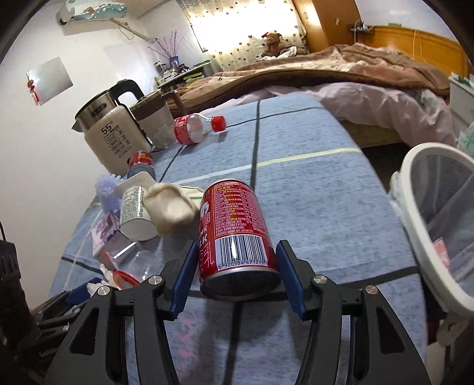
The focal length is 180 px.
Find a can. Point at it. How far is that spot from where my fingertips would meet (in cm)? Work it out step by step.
Where the fingertips would meet: at (237, 250), depth ≈ 12.9 cm
Can: at (237, 261), depth ≈ 9.1 cm
Ahead = object depth - fingertip depth = 9.1 - 12.9 = -3.8 cm
Right of the fingertips ≈ 0.0 cm
Down from the fingertips ≈ -0.4 cm
Distance = sqrt(ahead^2 + right^2 + down^2) = sqrt((-3.8)^2 + 0.0^2 + (-0.4)^2) = 3.8 cm
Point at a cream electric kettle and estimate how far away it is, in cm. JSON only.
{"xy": [112, 133], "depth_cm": 33.1}
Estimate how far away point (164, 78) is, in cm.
195.0
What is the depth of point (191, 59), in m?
2.018
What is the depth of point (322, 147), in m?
0.203
